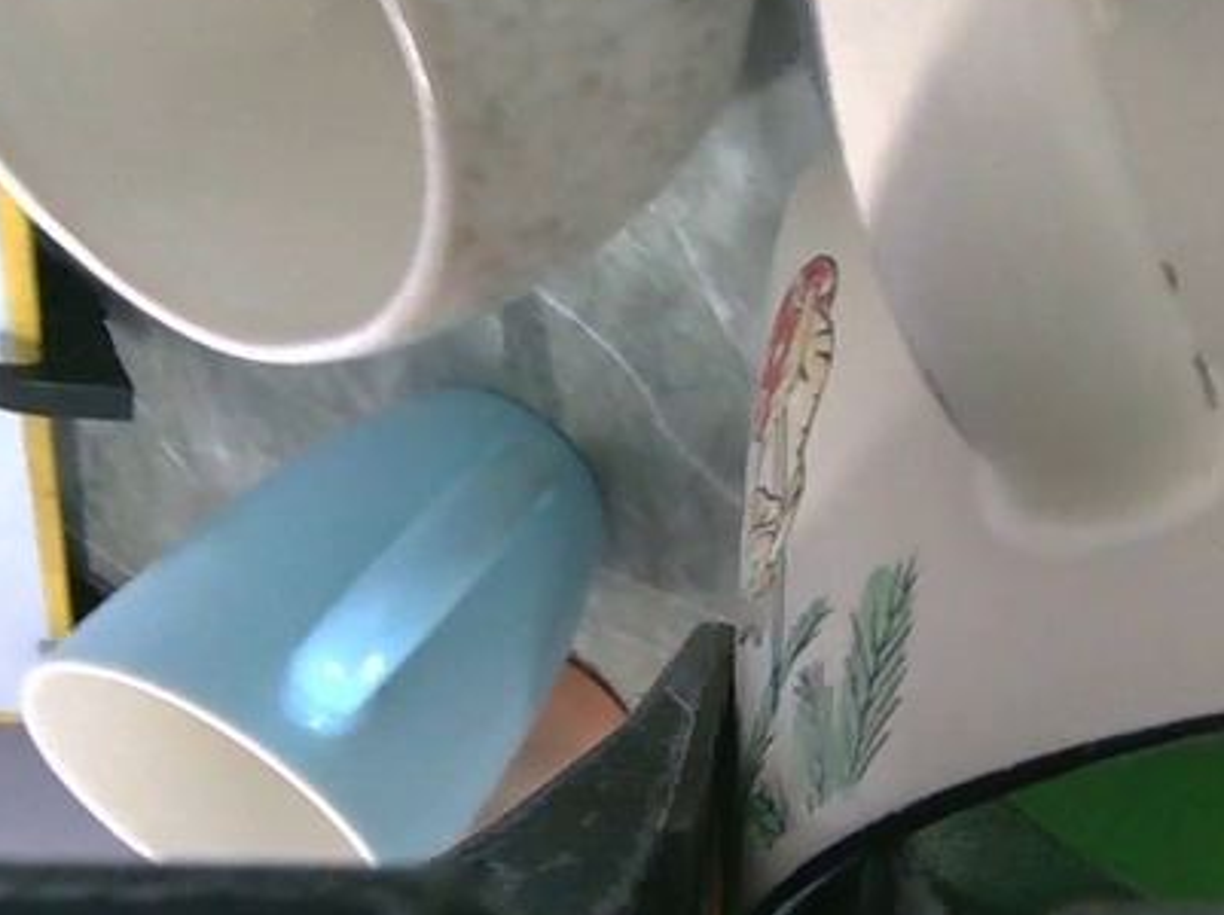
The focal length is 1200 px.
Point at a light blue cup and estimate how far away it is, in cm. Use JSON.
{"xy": [325, 675], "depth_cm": 18.5}
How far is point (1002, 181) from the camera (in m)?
0.065
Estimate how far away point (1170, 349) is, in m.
0.074
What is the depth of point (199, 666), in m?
0.196
